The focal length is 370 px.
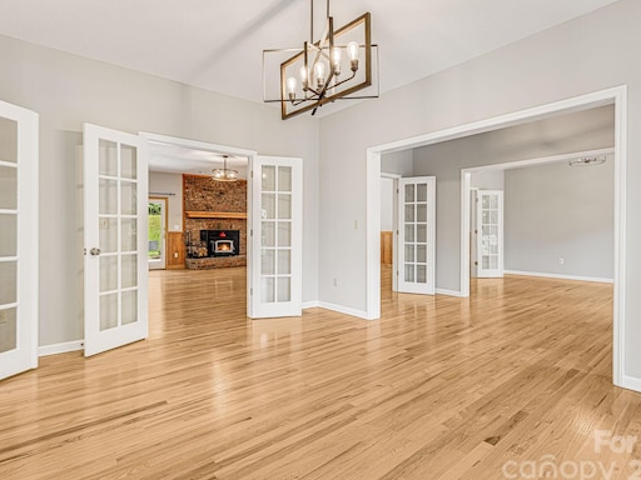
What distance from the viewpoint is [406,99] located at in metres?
4.25

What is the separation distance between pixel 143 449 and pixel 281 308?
9.95 ft

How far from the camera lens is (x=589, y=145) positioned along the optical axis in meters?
5.06

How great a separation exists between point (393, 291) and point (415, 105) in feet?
12.3

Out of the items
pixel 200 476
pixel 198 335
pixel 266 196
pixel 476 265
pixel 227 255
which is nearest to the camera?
pixel 200 476

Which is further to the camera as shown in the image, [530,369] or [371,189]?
[371,189]

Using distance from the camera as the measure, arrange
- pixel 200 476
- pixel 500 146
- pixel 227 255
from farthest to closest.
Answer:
pixel 227 255 → pixel 500 146 → pixel 200 476

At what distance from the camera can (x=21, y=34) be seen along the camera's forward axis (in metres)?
3.20

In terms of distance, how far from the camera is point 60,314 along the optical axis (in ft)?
11.5

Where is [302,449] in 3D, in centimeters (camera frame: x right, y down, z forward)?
(-10, 111, 194)

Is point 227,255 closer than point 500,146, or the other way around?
point 500,146

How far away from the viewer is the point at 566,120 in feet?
17.3

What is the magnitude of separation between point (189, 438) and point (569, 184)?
9.37 m

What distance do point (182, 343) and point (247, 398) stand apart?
1.55 metres

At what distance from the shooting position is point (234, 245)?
11545 millimetres

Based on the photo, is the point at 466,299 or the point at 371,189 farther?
the point at 466,299

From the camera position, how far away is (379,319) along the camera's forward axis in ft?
15.7

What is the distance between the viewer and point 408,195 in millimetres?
6922

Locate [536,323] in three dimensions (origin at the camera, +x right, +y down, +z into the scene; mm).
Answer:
(2678, 1031, 4522)

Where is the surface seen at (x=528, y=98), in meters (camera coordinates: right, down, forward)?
(1.82, -1.24, 3.16)

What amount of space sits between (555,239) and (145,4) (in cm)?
915

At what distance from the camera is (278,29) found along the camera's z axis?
3112mm

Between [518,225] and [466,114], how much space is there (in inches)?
265
